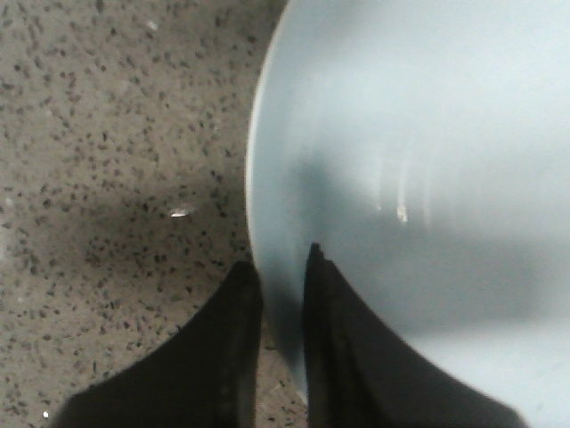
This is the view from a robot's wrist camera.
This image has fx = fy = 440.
### Which of the spot at 392,176 and the spot at 375,346 is at the greater distance from the camera?
The spot at 392,176.

### does the spot at 355,133 sit further than 5 cm away from the lens
Yes.

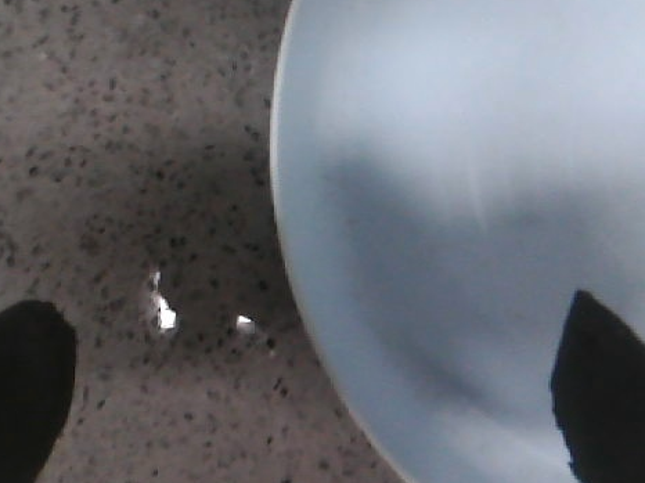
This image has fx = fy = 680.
### does the spot at 137,238 sit further than 8 cm away from the lens
Yes.

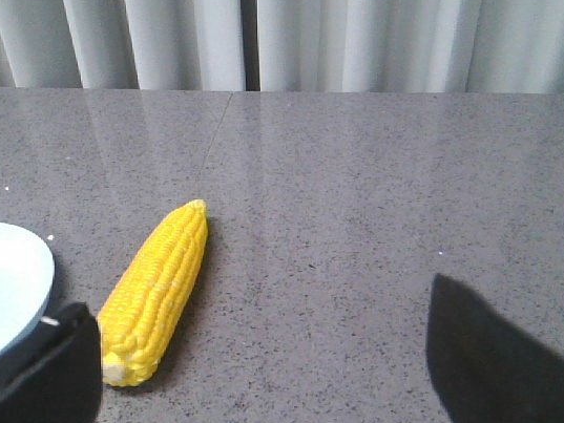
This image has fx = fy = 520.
### does the spot at 108,352 sit further than 20 cm away from the lens
Yes.

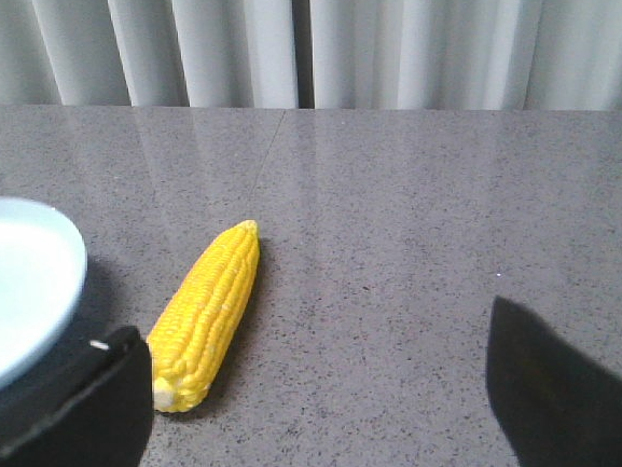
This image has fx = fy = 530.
### does the spot at 522,327 sit further than 30 cm away from the lens
No.

